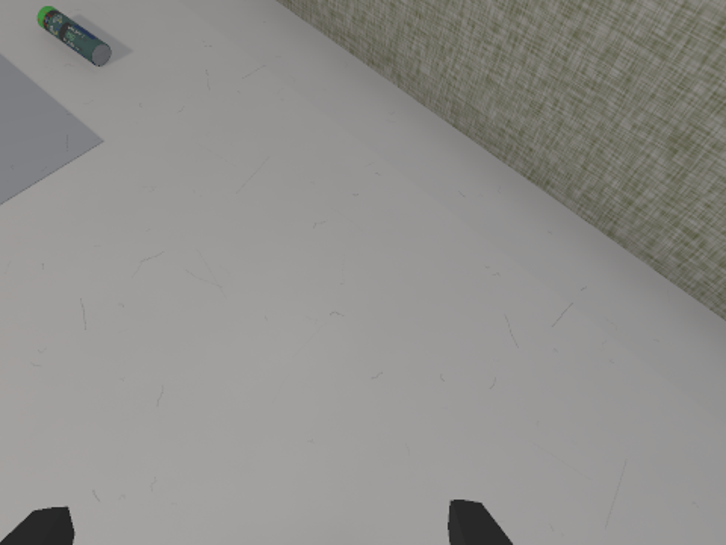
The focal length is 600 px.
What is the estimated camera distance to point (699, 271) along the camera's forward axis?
1.258 ft

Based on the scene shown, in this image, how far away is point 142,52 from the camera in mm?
467

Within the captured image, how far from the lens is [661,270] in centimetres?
40.3

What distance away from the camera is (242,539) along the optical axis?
28.9 centimetres

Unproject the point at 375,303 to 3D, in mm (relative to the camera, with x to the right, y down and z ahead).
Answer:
(7, 19, 369)

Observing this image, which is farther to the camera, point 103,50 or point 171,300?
point 103,50

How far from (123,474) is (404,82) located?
337 millimetres

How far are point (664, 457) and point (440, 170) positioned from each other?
22.6cm

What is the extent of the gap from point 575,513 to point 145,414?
22.9cm

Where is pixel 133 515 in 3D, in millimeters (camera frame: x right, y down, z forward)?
(-112, 118, 289)

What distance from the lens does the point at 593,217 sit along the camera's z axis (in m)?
0.416

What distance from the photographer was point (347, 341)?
0.353m

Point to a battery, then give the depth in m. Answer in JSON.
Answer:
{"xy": [74, 35], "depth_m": 0.443}

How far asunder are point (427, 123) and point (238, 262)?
18.5cm

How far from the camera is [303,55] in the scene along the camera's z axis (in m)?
0.485

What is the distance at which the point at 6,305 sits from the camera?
0.340 meters

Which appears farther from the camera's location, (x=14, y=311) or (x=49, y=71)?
(x=49, y=71)
